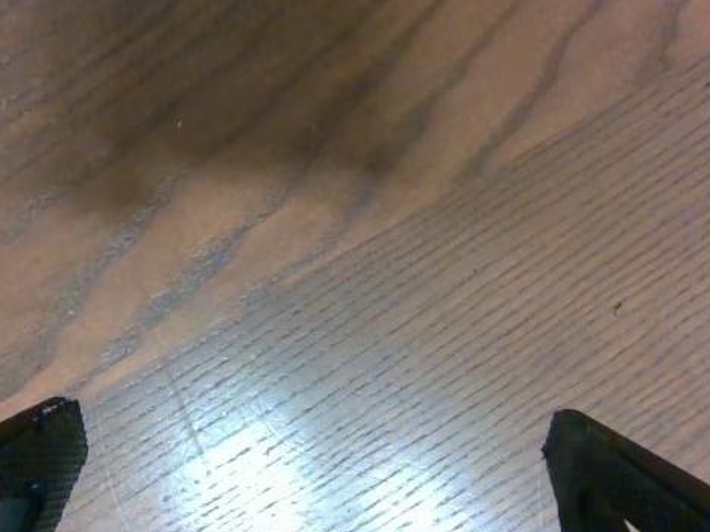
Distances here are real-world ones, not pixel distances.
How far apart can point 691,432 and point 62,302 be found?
225mm

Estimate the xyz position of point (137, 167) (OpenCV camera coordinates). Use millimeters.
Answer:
(-68, -31, 148)

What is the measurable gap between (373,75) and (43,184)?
0.356 ft

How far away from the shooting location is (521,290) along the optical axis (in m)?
0.171

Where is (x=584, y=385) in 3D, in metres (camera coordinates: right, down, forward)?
(0.080, 0.042, 0.181)

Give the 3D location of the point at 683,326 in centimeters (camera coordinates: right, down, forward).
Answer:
(11.5, 2.1, 18.2)

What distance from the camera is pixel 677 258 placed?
17.8 centimetres

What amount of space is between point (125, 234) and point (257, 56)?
0.226 ft

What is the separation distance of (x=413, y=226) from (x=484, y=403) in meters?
0.068

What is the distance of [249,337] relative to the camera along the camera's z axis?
16.1 cm

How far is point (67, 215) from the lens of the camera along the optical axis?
147mm

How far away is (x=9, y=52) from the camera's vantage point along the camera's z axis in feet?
0.450

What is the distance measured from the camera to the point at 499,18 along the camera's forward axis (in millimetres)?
157

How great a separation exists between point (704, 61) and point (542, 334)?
4.03 inches

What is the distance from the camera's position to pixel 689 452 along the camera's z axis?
191 mm

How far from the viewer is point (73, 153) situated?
0.473 feet

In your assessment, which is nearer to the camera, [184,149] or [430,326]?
[184,149]

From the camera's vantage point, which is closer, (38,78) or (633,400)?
(38,78)

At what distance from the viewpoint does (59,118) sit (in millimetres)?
142

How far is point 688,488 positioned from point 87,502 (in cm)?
17.2

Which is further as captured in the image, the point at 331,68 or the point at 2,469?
the point at 331,68

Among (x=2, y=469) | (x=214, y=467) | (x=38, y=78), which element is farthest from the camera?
(x=214, y=467)

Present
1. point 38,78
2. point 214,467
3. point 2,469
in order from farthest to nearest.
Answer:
1. point 214,467
2. point 38,78
3. point 2,469
